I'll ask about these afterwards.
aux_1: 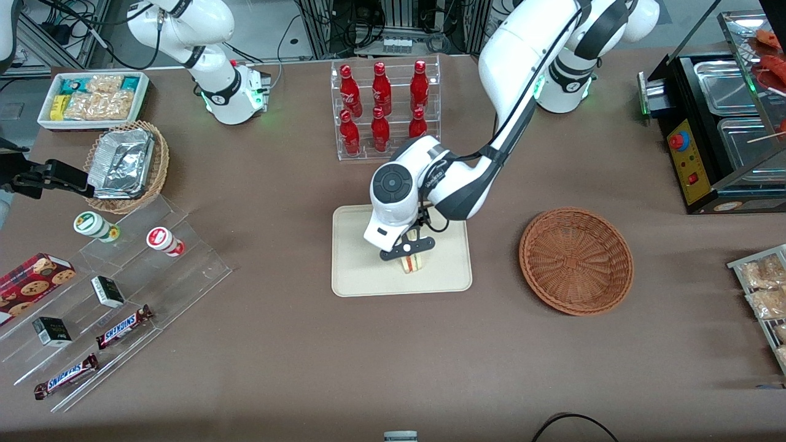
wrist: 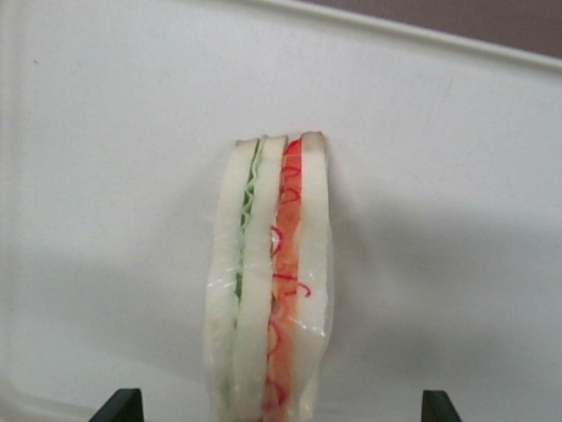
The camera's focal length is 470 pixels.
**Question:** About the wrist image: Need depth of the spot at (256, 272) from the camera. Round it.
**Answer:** 0.18 metres

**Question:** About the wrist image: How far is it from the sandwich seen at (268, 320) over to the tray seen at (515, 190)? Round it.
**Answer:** 0.15 metres

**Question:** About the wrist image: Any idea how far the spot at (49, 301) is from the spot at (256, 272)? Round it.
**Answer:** 0.16 metres

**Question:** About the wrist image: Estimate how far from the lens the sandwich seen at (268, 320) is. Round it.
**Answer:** 0.17 metres

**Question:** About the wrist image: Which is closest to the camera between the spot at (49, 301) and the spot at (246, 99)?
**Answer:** the spot at (246, 99)

